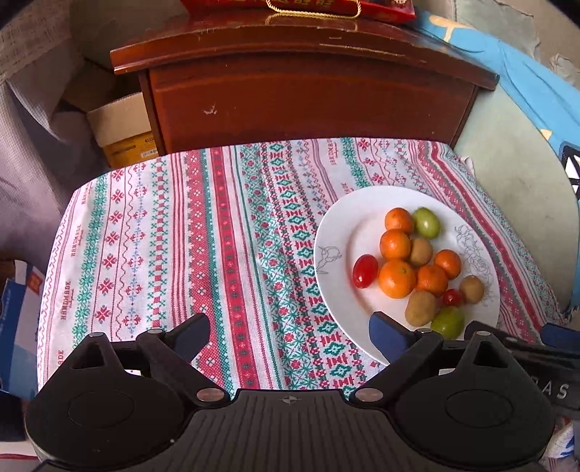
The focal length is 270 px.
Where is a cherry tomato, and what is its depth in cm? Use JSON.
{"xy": [365, 269], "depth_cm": 21.9}
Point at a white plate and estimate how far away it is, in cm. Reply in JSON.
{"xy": [351, 228], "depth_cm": 25.7}
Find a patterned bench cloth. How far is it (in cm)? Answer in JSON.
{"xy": [160, 241], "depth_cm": 24.4}
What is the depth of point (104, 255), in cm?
23.0
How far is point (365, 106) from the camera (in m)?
0.294
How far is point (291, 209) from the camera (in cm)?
27.0
